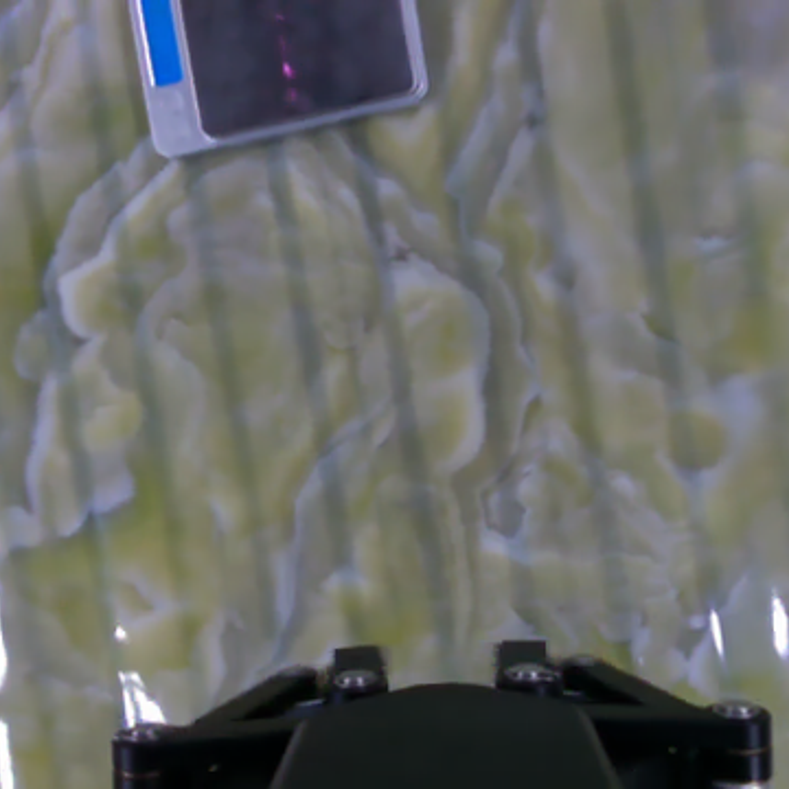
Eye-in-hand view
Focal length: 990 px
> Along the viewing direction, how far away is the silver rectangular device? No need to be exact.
44 cm
